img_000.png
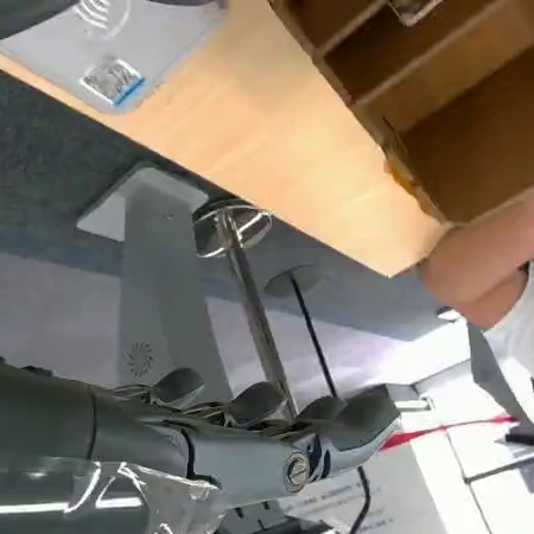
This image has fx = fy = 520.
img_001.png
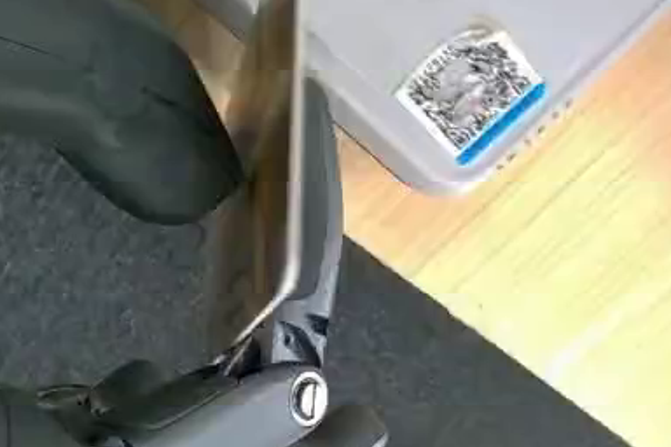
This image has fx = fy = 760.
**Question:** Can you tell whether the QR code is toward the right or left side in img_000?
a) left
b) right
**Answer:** a

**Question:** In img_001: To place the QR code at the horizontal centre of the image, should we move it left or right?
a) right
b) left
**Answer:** b

